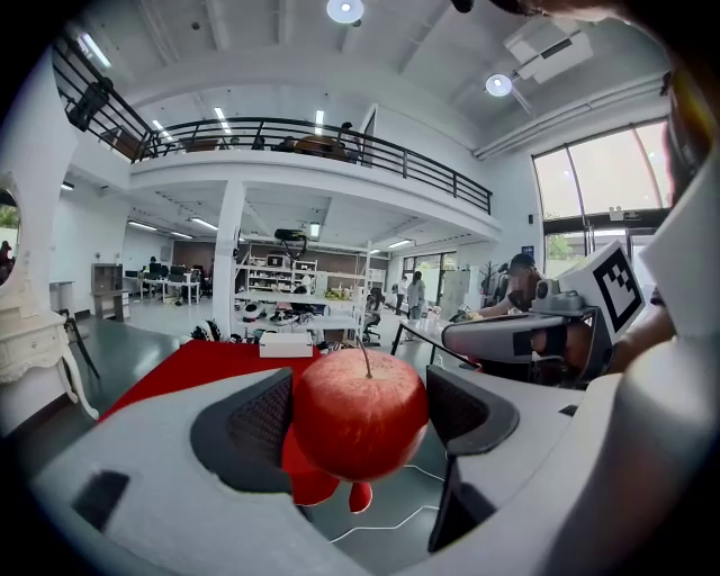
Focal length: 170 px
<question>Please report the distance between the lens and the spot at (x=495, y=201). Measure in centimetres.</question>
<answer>Its depth is about 346.1 centimetres.</answer>
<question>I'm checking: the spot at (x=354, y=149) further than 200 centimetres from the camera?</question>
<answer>yes</answer>
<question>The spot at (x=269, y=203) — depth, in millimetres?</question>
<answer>The camera is 3322 millimetres from the spot at (x=269, y=203).</answer>
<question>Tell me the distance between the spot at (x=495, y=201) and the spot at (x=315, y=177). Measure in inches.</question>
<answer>About 173.3 inches apart.</answer>
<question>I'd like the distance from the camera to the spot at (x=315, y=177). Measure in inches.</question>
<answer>Close to 85.5 inches.</answer>
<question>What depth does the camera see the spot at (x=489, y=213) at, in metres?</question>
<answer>It's 3.561 metres away.</answer>
